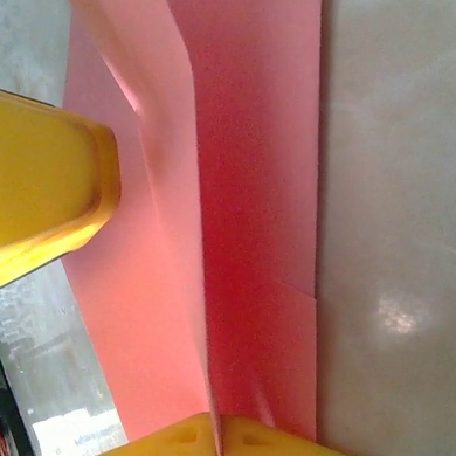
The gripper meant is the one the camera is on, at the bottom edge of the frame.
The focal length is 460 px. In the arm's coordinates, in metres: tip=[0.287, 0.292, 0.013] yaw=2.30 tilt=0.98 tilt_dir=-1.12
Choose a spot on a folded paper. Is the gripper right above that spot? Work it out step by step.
Folded paper: pixel (253, 153)
Going straight down, the gripper lands at: (248, 430)
Gap right in the picture ≈ 0.004 m
Gap up in the picture ≈ 0.055 m
Picture right, in the arm's axes = (cos(yaw), sin(yaw)) = (cos(2.30), sin(2.30)) = (-0.666, 0.746)
Picture up, in the arm's axes = (-sin(yaw), cos(yaw)) = (-0.746, -0.666)
Move = gap right · picture right + gap up · picture up = 0.004 · (-0.666, 0.746) + 0.055 · (-0.746, -0.666) = (-0.044, -0.034) m
Goal = tip + move = (0.287, 0.292) + (-0.044, -0.034) = (0.243, 0.258) m
Distance to move = √((-0.044)² + (-0.034)²) = 0.056 m
Lined up (within 0.02 m)? 0.056 ≥ 0.02, so no
